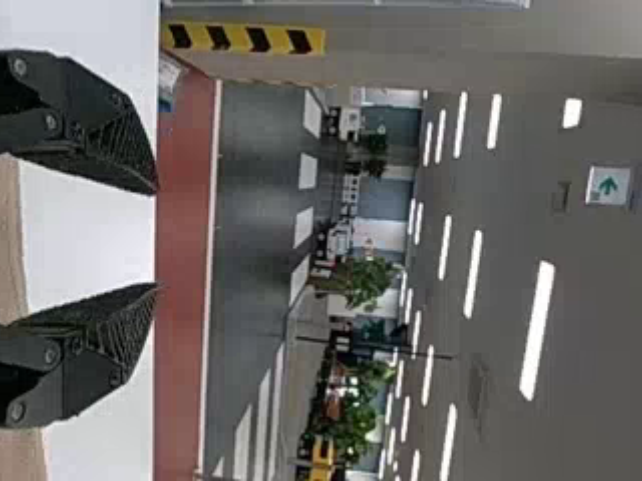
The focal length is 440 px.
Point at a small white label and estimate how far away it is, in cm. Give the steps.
Position in the image: (608, 185)
Edge pixels: (589, 184), (629, 188)
Span in pixels = √((629 − 589)² + (188 − 184)²) = 40 px
Physical span ≈ 23.4 cm
Depth = focal length × physical span ÷ span in pixels = 440 × 23.4 ÷ 40 = 257.4 cm
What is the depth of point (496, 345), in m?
5.014
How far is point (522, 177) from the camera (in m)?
4.711
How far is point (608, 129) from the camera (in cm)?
306.0
